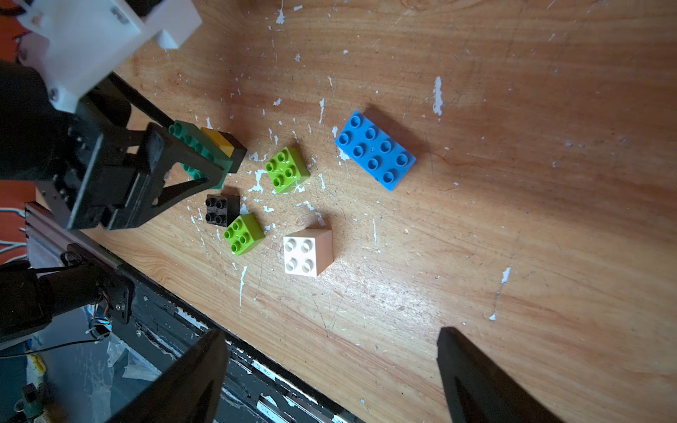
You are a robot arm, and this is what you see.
(1) Sweeping a vertical line from the image's left edge toward its right, would it reach the blue brick located at (376,150) before the black cube located at (221,209)?
a) yes b) no
Solution: b) no
(2) Measuring horizontal pixel position from the image's left edge, is the blue brick located at (376,150) nearer to that edge than the black cube located at (221,209)?
a) yes b) no
Solution: b) no
